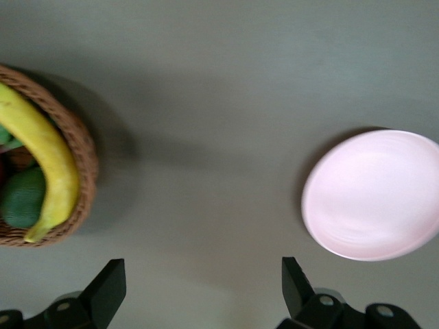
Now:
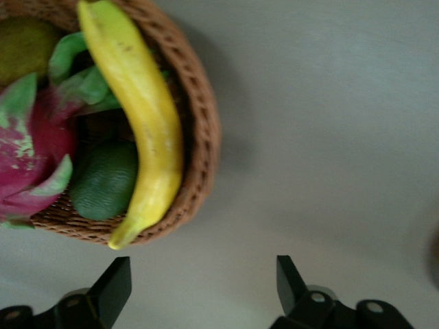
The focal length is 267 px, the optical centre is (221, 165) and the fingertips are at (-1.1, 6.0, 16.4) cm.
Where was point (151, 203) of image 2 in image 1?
[55, 206]
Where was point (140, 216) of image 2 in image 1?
[49, 216]
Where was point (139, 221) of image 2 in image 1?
[48, 220]
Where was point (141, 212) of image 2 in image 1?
[48, 213]
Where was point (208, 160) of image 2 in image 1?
[85, 168]
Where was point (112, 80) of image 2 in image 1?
[4, 125]
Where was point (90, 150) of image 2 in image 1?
[10, 176]
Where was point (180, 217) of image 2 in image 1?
[80, 213]
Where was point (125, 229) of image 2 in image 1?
[38, 227]
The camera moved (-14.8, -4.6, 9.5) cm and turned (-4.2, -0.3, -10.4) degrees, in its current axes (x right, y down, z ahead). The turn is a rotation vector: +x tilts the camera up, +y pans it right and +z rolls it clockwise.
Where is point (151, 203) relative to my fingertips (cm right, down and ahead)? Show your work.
Match in image 1: (55, 206)
Lens distortion: small
Without the rotation = (55, 206) rotated by (4.2, 0.3, 10.4) degrees = (55, 156)
Shift in x = 55 - 151 = -96 px
Pixels from centre = 55 - 221 = -166 px
Depth = (focal length × move right - pixels from centre × move ahead) / shift = (267 × (-14.8) - (-166) × 9.5) / (-96) = (-3951.6 - (-1577)) / (-96) = -2374.6 / (-96) = 24.7 cm
Right of the camera = (x - centre x) × depth / focal length = (151 - 221) × 24.7 / 267 = -6.5 cm
Down from the camera = (y - centre y) × depth / focal length = (203 - 165) × 24.7 / 267 = 3.5 cm
Offset = (right, down, depth) - fingertips = (-6.5, 3.5, 24.7) - (-1.1, 6.0, 16.4) = (-5.4, -2.5, 8.3) cm
Between the fingers? no
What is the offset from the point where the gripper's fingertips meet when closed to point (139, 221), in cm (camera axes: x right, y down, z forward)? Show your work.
Match in image 1: (48, 220)
Lens distortion: small
Without the rotation = (48, 220) rotated by (4.2, 0.3, 10.4) degrees = (46, 168)
Shift in x = 46 - 139 = -93 px
Pixels from centre = 46 - 221 = -175 px
Depth = (focal length × move right - pixels from centre × move ahead) / shift = (267 × (-14.8) - (-175) × 9.5) / (-93) = (-3951.6 - (-1662.5)) / (-93) = -2289.1 / (-93) = 24.6 cm
Right of the camera = (x - centre x) × depth / focal length = (139 - 221) × 24.6 / 267 = -7.6 cm
Down from the camera = (y - centre y) × depth / focal length = (221 - 165) × 24.6 / 267 = 5.2 cm
Offset = (right, down, depth) - fingertips = (-7.6, 5.2, 24.6) - (-1.1, 6.0, 16.4) = (-6.5, -0.8, 8.2) cm
Between the fingers? no
